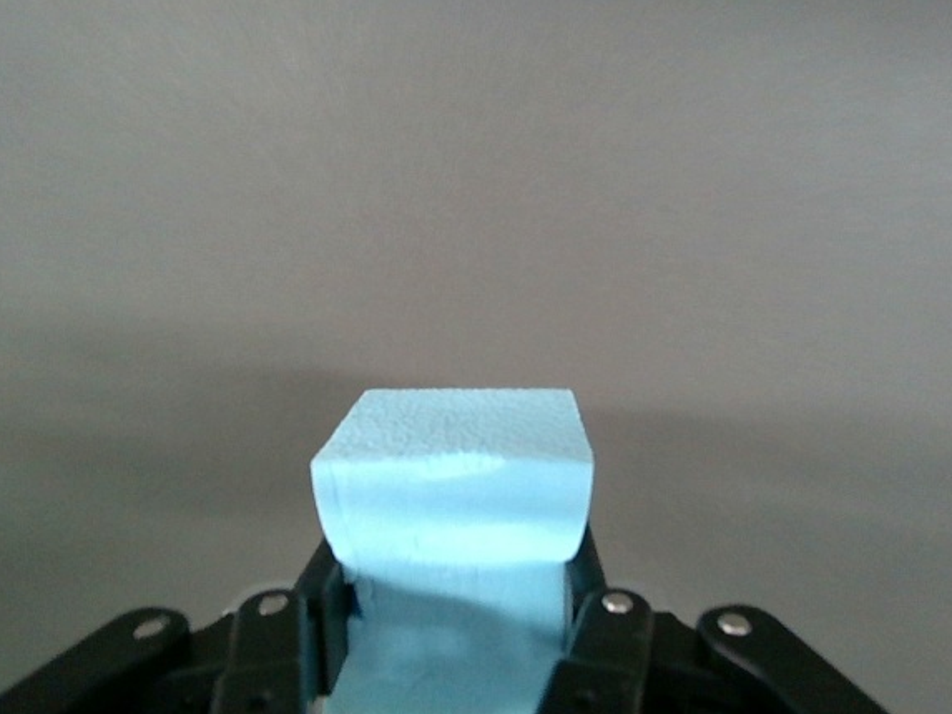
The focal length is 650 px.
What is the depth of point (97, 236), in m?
0.305
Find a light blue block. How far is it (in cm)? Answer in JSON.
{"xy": [454, 493], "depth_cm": 13.3}
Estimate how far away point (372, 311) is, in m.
0.308
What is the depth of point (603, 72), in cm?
28.9
